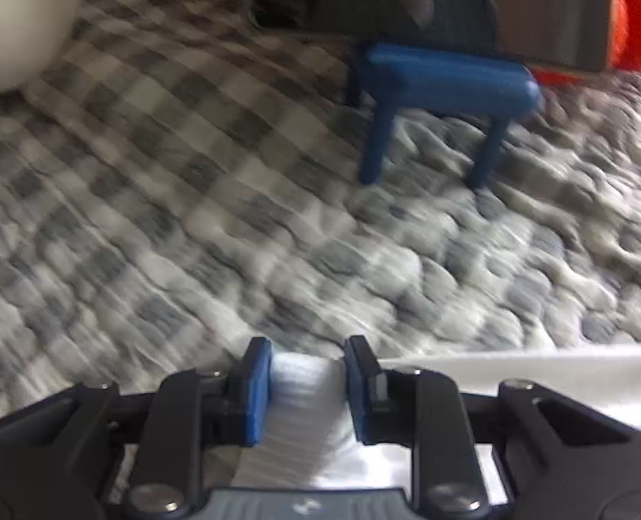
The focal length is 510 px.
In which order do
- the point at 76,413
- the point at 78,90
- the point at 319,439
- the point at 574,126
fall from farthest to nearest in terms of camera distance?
the point at 574,126 > the point at 78,90 > the point at 319,439 > the point at 76,413

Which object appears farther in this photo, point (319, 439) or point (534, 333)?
point (534, 333)

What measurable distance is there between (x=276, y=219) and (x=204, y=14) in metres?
0.171

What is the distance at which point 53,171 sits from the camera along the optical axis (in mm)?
217

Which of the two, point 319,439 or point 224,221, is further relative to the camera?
point 224,221

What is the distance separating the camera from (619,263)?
0.654 ft

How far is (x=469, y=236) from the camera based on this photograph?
0.681 ft

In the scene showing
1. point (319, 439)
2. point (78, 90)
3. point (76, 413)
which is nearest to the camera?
point (76, 413)

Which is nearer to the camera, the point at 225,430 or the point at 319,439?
the point at 225,430

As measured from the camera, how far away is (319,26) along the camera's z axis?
6.85 inches

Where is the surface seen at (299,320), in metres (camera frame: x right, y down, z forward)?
(-0.007, 0.022, 0.182)

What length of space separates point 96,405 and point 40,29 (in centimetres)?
21.9

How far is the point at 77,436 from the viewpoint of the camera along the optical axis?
71 mm

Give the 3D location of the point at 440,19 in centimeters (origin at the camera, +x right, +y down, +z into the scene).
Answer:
(4.7, -9.2, 17.9)

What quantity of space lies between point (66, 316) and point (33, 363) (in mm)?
23

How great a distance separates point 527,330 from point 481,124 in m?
0.109

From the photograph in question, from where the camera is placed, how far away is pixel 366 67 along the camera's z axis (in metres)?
0.179

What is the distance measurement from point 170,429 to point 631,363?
0.150 metres

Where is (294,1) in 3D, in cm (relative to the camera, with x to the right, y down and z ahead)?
(-0.9, -9.4, 16.9)

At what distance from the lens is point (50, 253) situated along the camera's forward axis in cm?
19.2

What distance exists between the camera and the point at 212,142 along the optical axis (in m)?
0.219

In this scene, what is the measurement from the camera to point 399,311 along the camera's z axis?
187 millimetres

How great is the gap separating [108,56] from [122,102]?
36 millimetres
